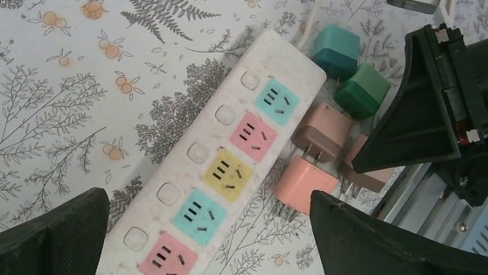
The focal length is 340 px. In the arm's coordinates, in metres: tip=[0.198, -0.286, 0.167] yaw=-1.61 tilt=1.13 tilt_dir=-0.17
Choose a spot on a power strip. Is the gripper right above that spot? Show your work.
Power strip: at (160, 248)
Where the gripper would land: (168, 215)
Gap right in the image ~ -0.006 m
Gap up in the image ~ -0.024 m
Image right, in the arm's axes = (cos(yaw), sin(yaw)) = (cos(-1.61), sin(-1.61)) = (-0.039, -0.999)
Image up, in the arm's axes = (-sin(yaw), cos(yaw)) = (0.999, -0.039)
Move = gap right * image right + gap up * image up = -0.006 * (-0.039, -0.999) + (-0.024) * (0.999, -0.039) = (-0.024, 0.007) m
Target = tip + move = (0.198, -0.286) + (-0.024, 0.007) = (0.174, -0.279) m
Distance to move = sqrt((-0.024)**2 + 0.007**2) = 0.025 m
Lined up (within 0.02 m)? 0.025 >= 0.02, so no
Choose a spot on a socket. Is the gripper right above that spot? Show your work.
Socket: at (199, 218)
Where the gripper would land: (168, 215)
Gap right in the image ~ 0.025 m
Gap up in the image ~ -0.002 m
Image right, in the arm's axes = (cos(yaw), sin(yaw)) = (cos(-1.61), sin(-1.61)) = (-0.039, -0.999)
Image up, in the arm's axes = (-sin(yaw), cos(yaw)) = (0.999, -0.039)
Move = gap right * image right + gap up * image up = 0.025 * (-0.039, -0.999) + (-0.002) * (0.999, -0.039) = (-0.003, -0.025) m
Target = tip + move = (0.198, -0.286) + (-0.003, -0.025) = (0.195, -0.311) m
Distance to move = sqrt((-0.003)**2 + (-0.025)**2) = 0.025 m
Lined up (within 0.02 m)? 0.025 >= 0.02, so no
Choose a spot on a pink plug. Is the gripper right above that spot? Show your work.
Pink plug: at (324, 130)
Where the gripper would land: (168, 215)
Gap right in the image ~ 0.144 m
Gap up in the image ~ 0.082 m
Image right, in the arm's axes = (cos(yaw), sin(yaw)) = (cos(-1.61), sin(-1.61)) = (-0.039, -0.999)
Image up, in the arm's axes = (-sin(yaw), cos(yaw)) = (0.999, -0.039)
Move = gap right * image right + gap up * image up = 0.144 * (-0.039, -0.999) + 0.082 * (0.999, -0.039) = (0.076, -0.147) m
Target = tip + move = (0.198, -0.286) + (0.076, -0.147) = (0.274, -0.433) m
Distance to move = sqrt(0.076**2 + (-0.147)**2) = 0.165 m
Lined up (within 0.02 m)? 0.165 >= 0.02, so no
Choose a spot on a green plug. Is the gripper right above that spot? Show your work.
Green plug: at (360, 95)
Where the gripper would land: (168, 215)
Gap right in the image ~ 0.190 m
Gap up in the image ~ 0.122 m
Image right, in the arm's axes = (cos(yaw), sin(yaw)) = (cos(-1.61), sin(-1.61)) = (-0.039, -0.999)
Image up, in the arm's axes = (-sin(yaw), cos(yaw)) = (0.999, -0.039)
Move = gap right * image right + gap up * image up = 0.190 * (-0.039, -0.999) + 0.122 * (0.999, -0.039) = (0.114, -0.195) m
Target = tip + move = (0.198, -0.286) + (0.114, -0.195) = (0.312, -0.481) m
Distance to move = sqrt(0.114**2 + (-0.195)**2) = 0.226 m
Lined up (within 0.02 m)? 0.226 >= 0.02, so no
